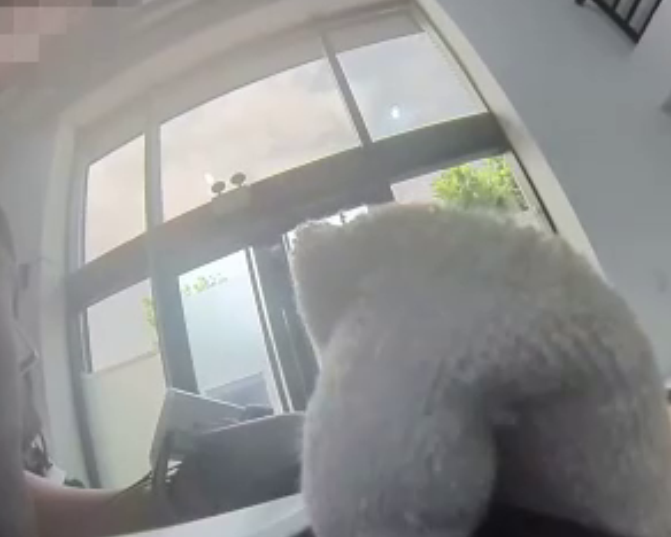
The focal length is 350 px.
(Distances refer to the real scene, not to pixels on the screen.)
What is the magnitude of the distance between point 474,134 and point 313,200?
1248mm

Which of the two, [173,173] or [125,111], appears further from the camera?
[125,111]

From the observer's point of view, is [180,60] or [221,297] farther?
[180,60]

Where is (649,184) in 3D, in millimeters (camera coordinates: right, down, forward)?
(1950, -610, 1681)

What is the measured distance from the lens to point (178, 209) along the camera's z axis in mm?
2707

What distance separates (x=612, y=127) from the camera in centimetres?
185.8

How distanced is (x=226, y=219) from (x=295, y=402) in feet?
4.464

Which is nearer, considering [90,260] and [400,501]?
[400,501]

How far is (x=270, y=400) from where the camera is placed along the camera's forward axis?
2.017 m

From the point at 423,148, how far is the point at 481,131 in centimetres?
44.6

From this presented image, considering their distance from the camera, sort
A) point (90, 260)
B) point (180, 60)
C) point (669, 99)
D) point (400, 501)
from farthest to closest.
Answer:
point (180, 60), point (90, 260), point (669, 99), point (400, 501)

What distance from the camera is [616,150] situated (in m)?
1.798

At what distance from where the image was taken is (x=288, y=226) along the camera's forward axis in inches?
93.28

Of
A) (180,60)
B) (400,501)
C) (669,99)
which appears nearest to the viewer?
(400,501)

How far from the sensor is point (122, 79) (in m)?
3.079

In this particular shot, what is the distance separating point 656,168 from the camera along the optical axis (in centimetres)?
170.4

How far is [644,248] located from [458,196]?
1237 millimetres

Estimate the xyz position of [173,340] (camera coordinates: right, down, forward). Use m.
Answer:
(-1.111, 0.467, 2.256)

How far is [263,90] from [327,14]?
3.651 ft

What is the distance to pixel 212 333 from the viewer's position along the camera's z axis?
2.253 meters

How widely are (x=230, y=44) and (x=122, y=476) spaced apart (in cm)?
386.4

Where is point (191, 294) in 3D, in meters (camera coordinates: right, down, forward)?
(-1.010, 0.169, 2.385)

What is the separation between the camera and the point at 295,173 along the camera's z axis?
2.465m
